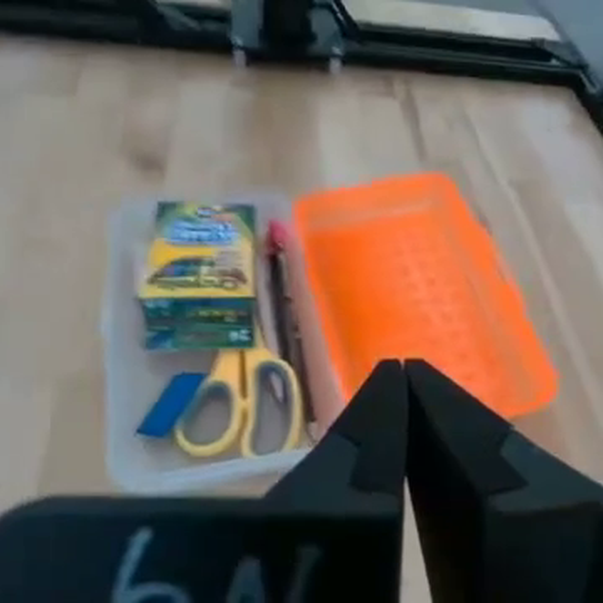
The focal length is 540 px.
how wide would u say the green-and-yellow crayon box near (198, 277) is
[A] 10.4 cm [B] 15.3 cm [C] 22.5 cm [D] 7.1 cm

[D]

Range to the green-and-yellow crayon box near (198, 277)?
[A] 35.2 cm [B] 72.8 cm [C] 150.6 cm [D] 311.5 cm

[A]

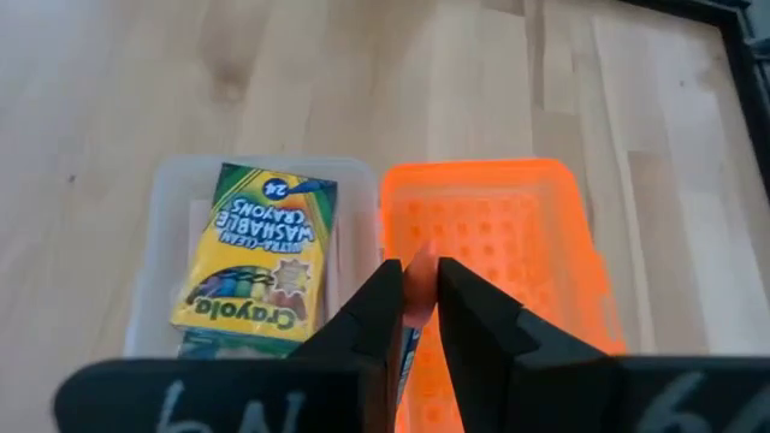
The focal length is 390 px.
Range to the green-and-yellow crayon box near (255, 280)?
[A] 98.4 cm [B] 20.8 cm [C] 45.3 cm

[B]

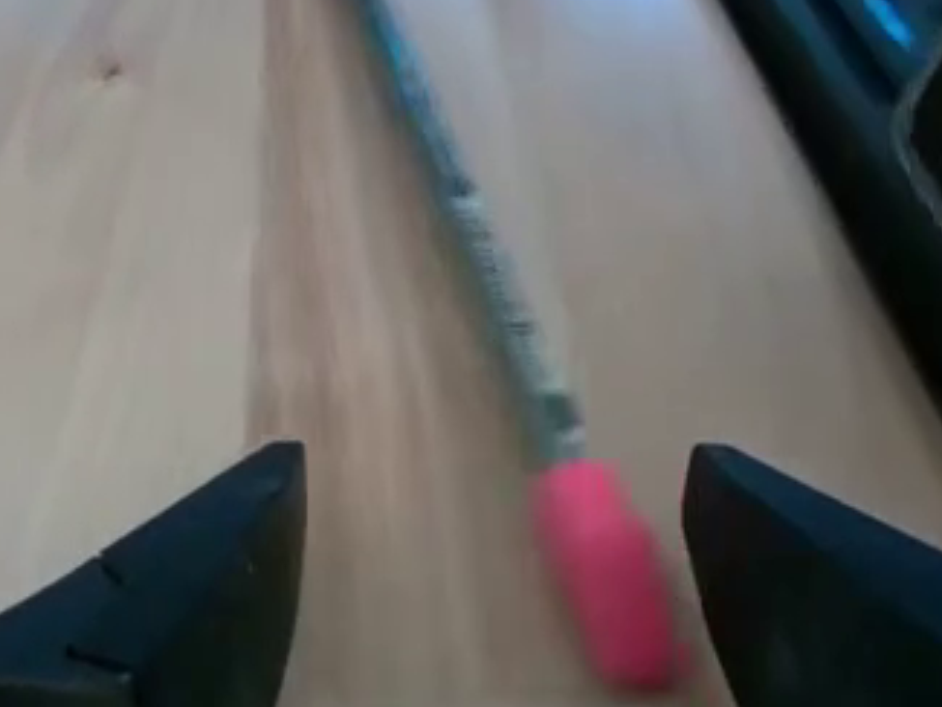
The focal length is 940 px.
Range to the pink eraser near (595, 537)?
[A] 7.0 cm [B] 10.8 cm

[B]

